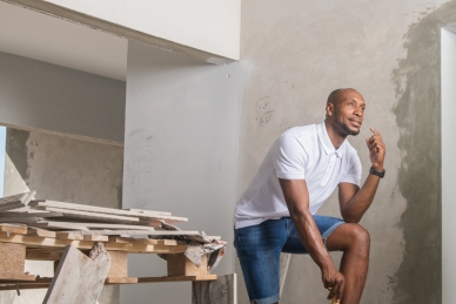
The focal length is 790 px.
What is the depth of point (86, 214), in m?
2.54
